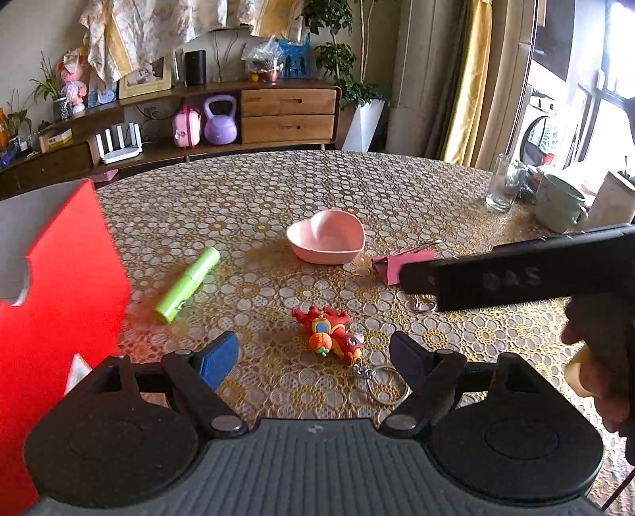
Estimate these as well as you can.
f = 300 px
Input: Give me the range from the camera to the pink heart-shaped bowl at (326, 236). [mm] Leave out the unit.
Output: 296
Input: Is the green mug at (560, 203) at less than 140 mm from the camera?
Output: No
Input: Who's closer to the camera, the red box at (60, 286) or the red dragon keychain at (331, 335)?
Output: red box
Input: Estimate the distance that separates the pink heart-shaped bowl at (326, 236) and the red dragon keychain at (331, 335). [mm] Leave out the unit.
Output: 123
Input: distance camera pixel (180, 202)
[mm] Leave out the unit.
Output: 341
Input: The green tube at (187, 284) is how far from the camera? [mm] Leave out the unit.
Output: 219
